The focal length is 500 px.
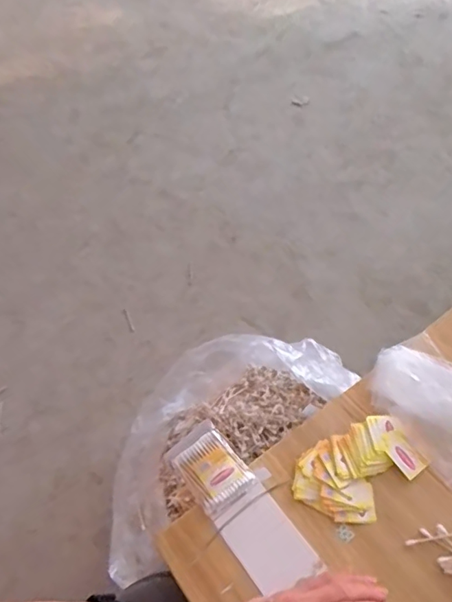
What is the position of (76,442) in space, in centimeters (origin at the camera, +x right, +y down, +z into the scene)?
(-32.5, 30.8, 108.8)

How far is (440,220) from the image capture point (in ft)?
4.30

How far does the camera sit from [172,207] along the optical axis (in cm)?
156.8

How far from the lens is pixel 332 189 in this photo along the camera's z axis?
162.4 centimetres

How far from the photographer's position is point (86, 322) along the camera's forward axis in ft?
4.34

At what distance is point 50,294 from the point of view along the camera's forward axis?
4.639 feet

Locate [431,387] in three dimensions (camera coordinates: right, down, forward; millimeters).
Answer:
(225, 95, 536)

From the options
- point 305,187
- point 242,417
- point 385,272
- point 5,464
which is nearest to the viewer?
point 242,417

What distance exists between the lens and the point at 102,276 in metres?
1.40

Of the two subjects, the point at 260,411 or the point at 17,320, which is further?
the point at 17,320

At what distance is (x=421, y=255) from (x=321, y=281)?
264 millimetres

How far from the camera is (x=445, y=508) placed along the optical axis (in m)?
0.47

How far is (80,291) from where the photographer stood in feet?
4.54

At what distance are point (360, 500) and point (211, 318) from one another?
30.65 inches

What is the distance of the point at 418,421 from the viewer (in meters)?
0.52

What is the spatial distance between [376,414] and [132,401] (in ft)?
2.37

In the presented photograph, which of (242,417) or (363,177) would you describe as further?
(363,177)

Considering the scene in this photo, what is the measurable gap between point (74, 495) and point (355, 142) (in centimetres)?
143.9

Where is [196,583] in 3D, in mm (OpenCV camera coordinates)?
(-28, 267, 460)

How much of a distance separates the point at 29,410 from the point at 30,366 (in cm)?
13.4

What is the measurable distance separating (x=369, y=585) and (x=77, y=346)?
3.306ft

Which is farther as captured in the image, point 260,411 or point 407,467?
point 260,411

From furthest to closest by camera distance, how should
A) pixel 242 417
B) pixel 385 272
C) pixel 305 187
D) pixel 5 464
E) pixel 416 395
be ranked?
pixel 305 187 > pixel 385 272 > pixel 5 464 > pixel 242 417 > pixel 416 395
